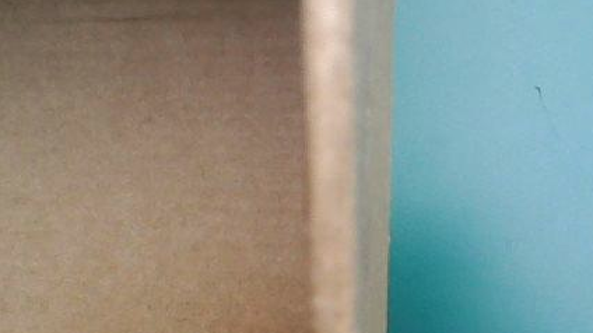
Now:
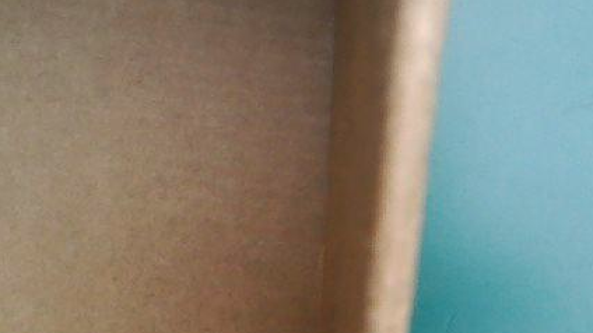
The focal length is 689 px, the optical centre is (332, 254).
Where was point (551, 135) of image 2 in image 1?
[521, 258]
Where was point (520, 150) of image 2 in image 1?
[505, 267]
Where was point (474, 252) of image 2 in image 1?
[485, 324]
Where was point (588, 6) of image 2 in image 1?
[532, 192]
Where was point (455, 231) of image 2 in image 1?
[472, 313]
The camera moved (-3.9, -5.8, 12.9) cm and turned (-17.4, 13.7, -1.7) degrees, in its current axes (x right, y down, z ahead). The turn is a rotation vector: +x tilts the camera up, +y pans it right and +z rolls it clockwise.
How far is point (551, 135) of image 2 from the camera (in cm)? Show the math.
Same point in image 1: (521, 258)
Lens distortion: small
With the camera's turn undone = (521, 258) rotated by (17.4, -13.7, 1.7) degrees = (358, 49)
Disparity in x = 358 − 551 = -193 px
Pixels from centre = 358 − 332 = 26 px
Depth = (focal length × move right − pixels from centre × move ahead) ÷ disparity = (689 × (-3.9) − 26 × 12.9) ÷ (-193) = (-2687.1 − 335.4) ÷ (-193) = -3022.5 ÷ (-193) = 15.7 cm
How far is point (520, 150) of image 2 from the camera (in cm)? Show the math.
Same point in image 1: (505, 267)
Lens distortion: small
With the camera's turn undone = (505, 267) rotated by (17.4, -13.7, 1.7) degrees = (342, 57)
Disparity in x = 342 − 520 = -178 px
Pixels from centre = 342 − 332 = 10 px
Depth = (focal length × move right − pixels from centre × move ahead) ÷ disparity = (689 × (-3.9) − 10 × 12.9) ÷ (-178) = (-2687.1 − 129) ÷ (-178) = -2816.1 ÷ (-178) = 15.8 cm
